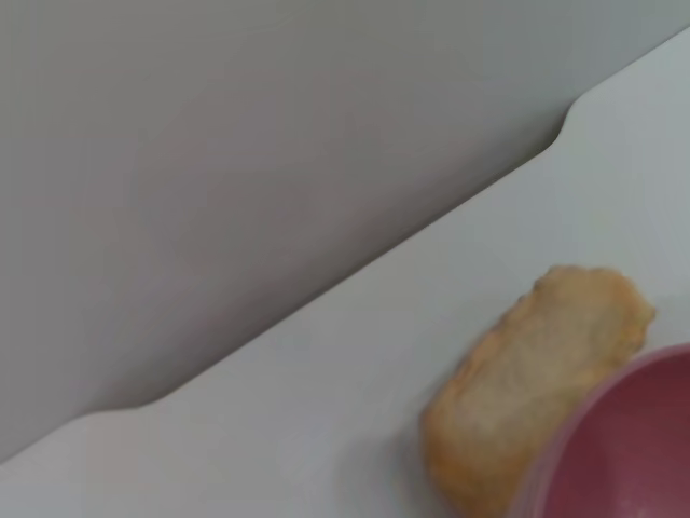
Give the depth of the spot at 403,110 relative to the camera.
391 mm

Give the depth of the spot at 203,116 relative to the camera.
314 mm

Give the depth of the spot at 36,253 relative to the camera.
311 mm

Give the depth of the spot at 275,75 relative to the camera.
324 mm

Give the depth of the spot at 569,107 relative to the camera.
484 mm

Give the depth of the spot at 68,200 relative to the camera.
303 mm

